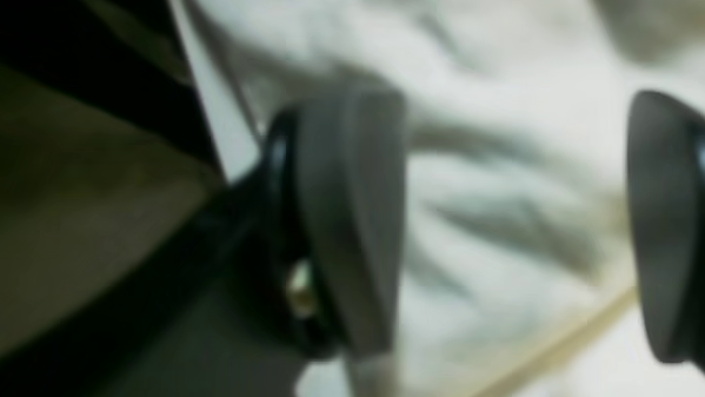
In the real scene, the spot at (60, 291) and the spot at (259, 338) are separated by 58.6 inches, point to point.
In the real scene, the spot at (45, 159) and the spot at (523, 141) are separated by 61.8 inches, point to point.
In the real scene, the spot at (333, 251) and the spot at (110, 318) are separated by 1.1 inches, point to point.
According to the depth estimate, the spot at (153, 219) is 54.4 inches from the camera.
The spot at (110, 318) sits 2.8 inches from the camera.
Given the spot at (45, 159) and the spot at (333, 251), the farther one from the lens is the spot at (45, 159).
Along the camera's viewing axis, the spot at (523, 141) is 5.9 inches out.
